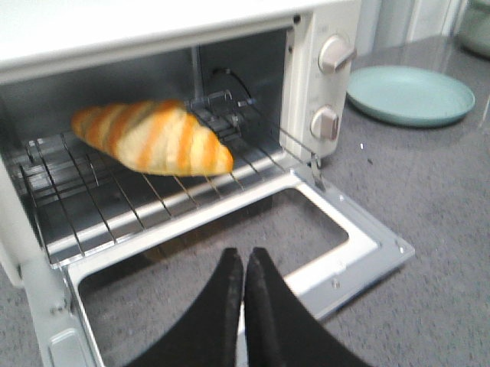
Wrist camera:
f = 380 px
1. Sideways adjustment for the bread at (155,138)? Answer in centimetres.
left by 7.4 centimetres
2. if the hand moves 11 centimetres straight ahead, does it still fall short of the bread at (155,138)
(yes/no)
yes
